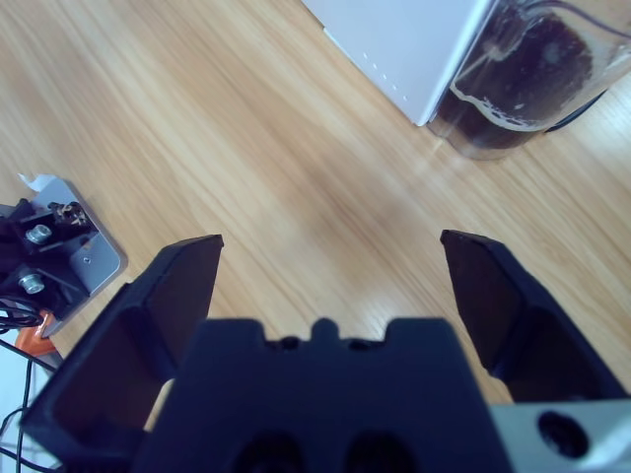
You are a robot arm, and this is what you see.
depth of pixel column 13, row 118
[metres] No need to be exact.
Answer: roughly 0.28 m
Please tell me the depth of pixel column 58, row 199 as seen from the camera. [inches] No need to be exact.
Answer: roughly 10 in
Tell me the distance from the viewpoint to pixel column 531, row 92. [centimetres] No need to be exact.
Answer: roughly 15 cm
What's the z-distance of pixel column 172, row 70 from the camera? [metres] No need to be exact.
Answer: roughly 0.27 m
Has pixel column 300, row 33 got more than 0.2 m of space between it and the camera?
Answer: yes
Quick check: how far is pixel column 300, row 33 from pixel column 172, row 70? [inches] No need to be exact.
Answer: roughly 5 in
